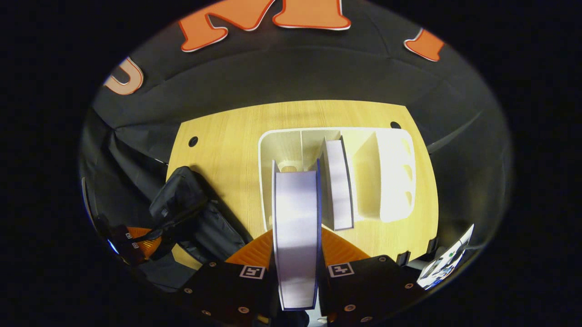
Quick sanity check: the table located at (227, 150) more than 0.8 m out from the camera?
no

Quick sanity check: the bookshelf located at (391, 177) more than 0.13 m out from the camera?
yes

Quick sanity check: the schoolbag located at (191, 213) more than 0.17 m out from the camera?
yes

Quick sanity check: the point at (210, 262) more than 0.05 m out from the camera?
yes

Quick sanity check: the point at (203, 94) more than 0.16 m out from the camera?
yes

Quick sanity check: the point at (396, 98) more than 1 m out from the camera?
no

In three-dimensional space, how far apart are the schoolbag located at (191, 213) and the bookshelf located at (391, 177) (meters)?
0.495

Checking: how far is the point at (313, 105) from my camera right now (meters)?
0.500

